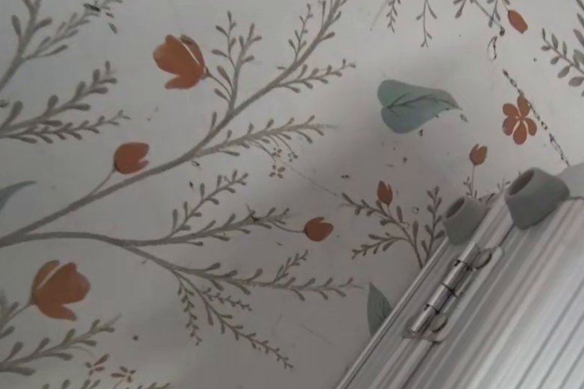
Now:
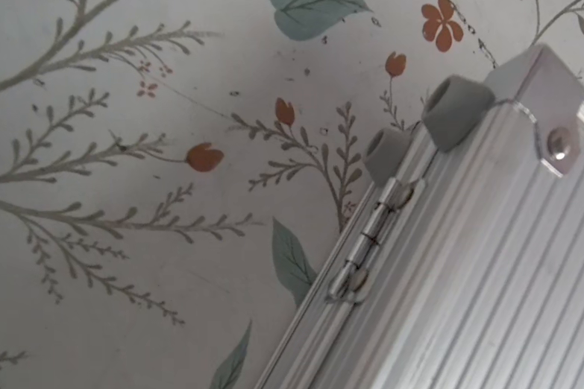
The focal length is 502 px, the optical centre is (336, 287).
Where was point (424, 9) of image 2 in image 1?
[504, 107]
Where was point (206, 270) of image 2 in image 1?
[313, 323]
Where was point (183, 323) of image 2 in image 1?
[293, 367]
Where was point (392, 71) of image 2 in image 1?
[475, 160]
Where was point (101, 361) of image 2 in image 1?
out of view
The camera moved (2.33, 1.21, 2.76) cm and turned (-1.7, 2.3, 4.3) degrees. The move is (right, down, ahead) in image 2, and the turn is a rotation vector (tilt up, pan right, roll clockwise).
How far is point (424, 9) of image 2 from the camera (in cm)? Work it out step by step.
In image 1: (504, 107)
Lens distortion: small, but non-square pixels can throw off triangulation
Depth by eye ≈ 17.3 cm
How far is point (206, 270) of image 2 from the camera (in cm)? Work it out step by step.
In image 1: (313, 323)
Lens distortion: small
With the camera's turn undone = (313, 323) rotated by (1.7, -2.3, -4.3) degrees = (295, 311)
Disparity in x = 295 - 206 = 89 px
Pixels from centre = 295 - 336 = -41 px
Depth = (focal length × move right - pixels from centre × move ahead) / disparity = (502 × 2.33 - (-41) × 2.76) / 89 = (1169.66 - (-113.16)) / 89 = 1282.82 / 89 = 14.4 cm
